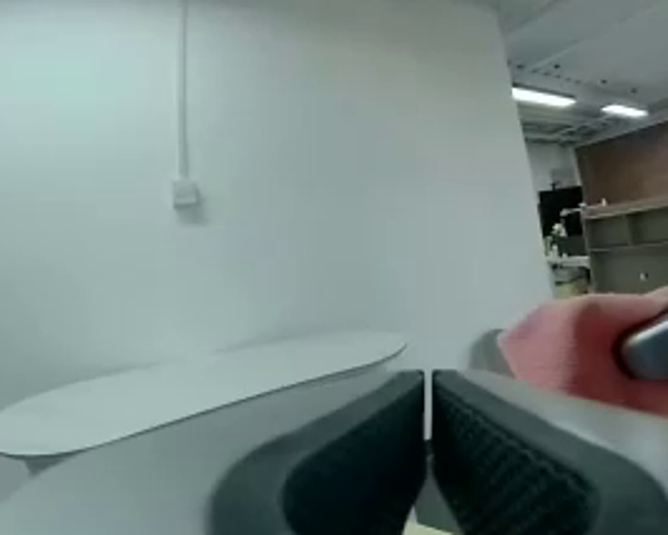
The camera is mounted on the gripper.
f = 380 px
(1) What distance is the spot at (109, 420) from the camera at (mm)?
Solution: About 885mm.
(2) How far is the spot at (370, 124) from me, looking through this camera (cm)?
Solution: Depth: 169.8cm.
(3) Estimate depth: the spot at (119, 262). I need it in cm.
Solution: I'd say 132.6cm.
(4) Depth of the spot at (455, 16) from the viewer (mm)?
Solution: I'd say 1945mm.
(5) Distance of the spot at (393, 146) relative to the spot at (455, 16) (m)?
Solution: About 1.112m, straight-line.
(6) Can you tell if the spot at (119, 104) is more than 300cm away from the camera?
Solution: no
